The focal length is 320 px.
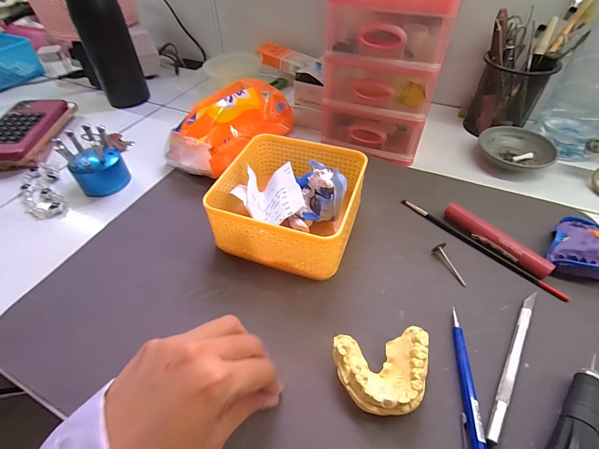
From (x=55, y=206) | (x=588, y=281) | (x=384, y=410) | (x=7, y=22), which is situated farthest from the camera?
(x=7, y=22)

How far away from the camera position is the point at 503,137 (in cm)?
43.5

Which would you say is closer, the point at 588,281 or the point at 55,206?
the point at 588,281

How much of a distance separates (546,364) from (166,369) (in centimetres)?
27.0

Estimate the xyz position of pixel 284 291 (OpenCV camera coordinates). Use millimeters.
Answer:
(-14, 63, 297)

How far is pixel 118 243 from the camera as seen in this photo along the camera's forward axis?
1.106 ft

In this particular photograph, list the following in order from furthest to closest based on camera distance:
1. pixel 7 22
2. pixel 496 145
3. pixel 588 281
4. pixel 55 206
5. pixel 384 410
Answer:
pixel 7 22, pixel 496 145, pixel 55 206, pixel 588 281, pixel 384 410

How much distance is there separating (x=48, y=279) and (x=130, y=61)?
1.271 ft

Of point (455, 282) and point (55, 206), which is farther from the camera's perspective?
point (55, 206)

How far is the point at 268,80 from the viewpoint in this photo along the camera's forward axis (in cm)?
59.6

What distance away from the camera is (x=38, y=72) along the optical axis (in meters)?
0.632

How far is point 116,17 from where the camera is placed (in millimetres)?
477

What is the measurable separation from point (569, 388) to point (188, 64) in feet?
2.630

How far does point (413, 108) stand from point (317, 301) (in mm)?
253

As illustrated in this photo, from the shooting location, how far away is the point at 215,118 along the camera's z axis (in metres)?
0.389

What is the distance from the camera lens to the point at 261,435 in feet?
0.719

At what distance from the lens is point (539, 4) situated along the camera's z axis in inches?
15.60

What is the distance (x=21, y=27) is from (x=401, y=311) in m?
0.916

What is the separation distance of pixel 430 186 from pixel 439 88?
23.1 centimetres

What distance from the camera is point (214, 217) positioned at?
29.0cm

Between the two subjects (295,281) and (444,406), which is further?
(295,281)

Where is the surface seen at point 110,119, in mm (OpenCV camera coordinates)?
(-313, -173, 523)

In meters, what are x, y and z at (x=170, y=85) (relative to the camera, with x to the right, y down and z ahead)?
(-0.253, -0.272, 0.620)
